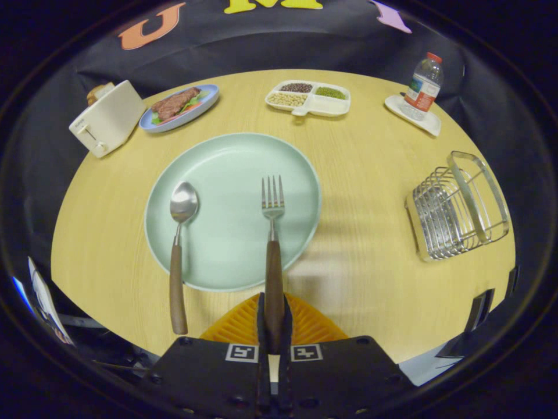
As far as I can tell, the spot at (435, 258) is 14.2 cm from the camera.
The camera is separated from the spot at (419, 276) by 15.5 cm.
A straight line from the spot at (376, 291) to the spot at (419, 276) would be 6.2 cm long.
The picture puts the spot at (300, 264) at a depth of 17.8 cm.
